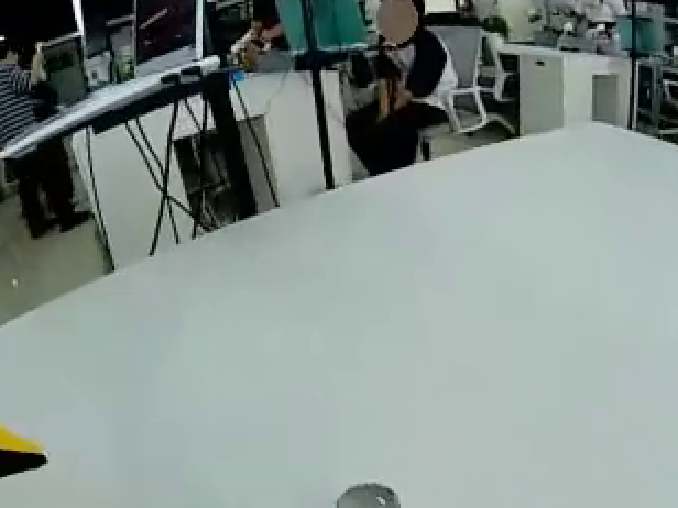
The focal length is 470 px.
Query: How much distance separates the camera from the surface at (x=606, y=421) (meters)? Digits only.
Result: 0.206
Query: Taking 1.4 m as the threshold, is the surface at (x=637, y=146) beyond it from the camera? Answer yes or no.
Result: No.
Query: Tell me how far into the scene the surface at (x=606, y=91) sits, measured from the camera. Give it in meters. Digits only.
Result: 3.088
